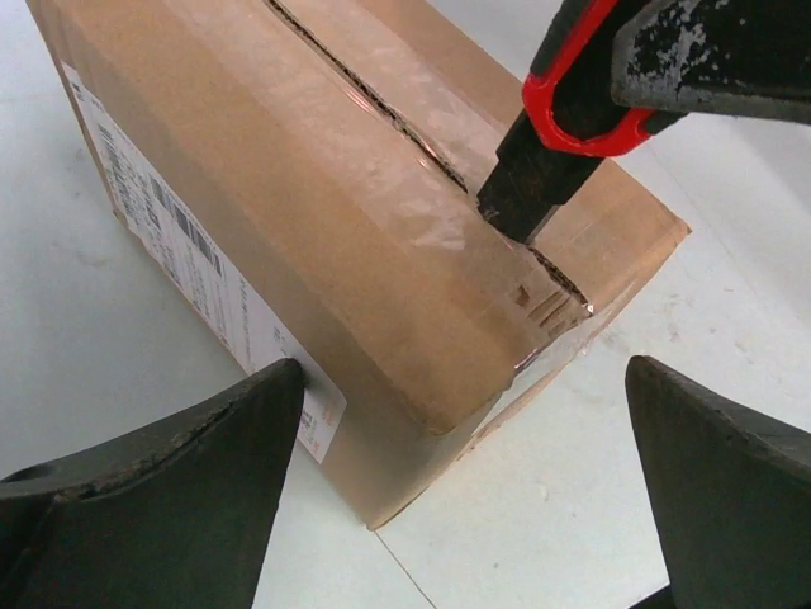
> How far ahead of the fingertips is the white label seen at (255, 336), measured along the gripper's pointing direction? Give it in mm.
15
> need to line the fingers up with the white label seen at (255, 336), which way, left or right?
left
